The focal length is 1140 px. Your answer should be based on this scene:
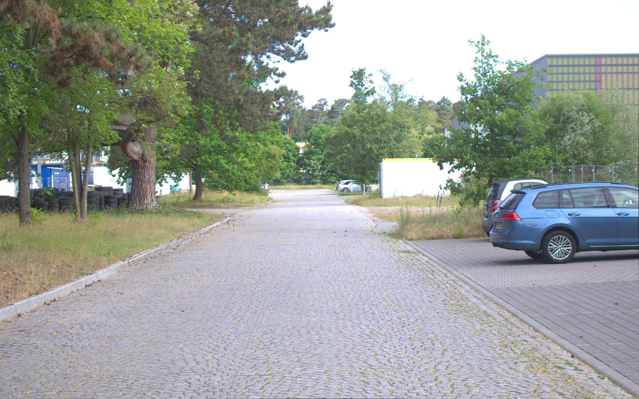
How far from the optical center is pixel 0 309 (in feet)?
44.1

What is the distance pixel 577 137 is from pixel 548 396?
6107 centimetres

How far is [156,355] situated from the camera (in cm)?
1032

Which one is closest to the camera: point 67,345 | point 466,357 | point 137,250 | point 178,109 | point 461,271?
point 466,357

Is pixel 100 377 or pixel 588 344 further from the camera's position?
pixel 588 344

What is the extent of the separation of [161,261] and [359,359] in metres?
14.6

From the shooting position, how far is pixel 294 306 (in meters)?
14.1

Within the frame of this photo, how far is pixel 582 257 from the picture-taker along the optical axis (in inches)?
833

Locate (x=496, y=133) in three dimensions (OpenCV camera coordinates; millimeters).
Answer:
(5183, -1777, 32982)

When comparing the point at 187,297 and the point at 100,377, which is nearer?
the point at 100,377

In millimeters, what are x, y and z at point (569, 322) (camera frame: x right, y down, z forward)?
(2932, 1465, 13242)

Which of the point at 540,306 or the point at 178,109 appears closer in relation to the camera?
the point at 540,306

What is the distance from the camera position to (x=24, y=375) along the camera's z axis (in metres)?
9.49

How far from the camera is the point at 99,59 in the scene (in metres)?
19.0

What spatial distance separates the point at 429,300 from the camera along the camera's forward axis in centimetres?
1537

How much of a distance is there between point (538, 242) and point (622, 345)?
32.3 ft

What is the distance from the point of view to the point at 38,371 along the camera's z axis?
9.65m

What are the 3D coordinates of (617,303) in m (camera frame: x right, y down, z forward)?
(3.94, 1.41, 14.98)

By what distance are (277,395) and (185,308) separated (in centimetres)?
614

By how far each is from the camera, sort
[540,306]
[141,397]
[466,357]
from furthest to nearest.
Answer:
[540,306] > [466,357] > [141,397]

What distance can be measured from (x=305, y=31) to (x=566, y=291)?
26.3 meters

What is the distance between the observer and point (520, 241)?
21156 millimetres

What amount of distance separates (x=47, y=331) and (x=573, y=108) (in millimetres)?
61186
